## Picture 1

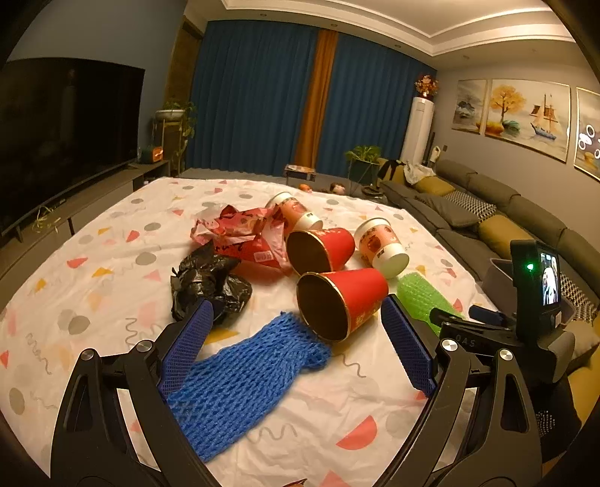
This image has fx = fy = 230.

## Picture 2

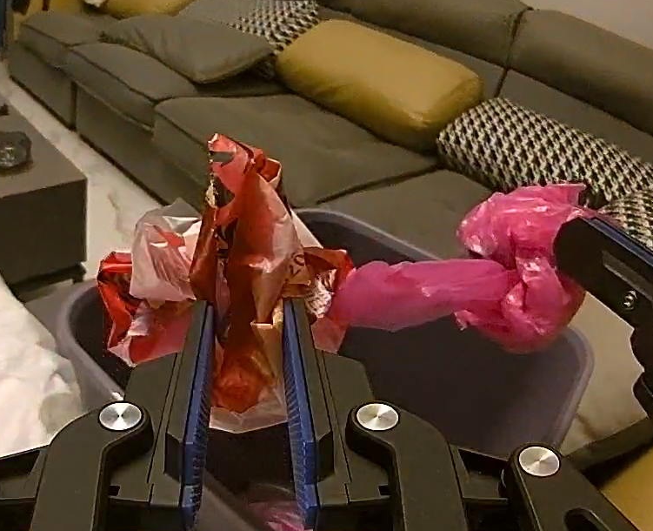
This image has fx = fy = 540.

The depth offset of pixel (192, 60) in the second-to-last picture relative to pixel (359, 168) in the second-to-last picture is ninety-two centimetres.
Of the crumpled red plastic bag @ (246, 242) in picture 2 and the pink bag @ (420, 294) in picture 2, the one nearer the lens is the crumpled red plastic bag.
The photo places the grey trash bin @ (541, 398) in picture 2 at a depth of thirty-one centimetres.
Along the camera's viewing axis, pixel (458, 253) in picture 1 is one hundred twenty-four centimetres out.
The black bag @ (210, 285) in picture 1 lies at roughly eighteen centimetres from the camera.
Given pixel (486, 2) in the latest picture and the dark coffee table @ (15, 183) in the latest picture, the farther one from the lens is pixel (486, 2) in the latest picture.
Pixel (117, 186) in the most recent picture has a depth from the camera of one hundred sixty-eight centimetres.
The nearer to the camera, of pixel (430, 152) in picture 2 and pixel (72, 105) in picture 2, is pixel (430, 152) in picture 2.
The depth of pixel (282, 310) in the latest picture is twelve centimetres.
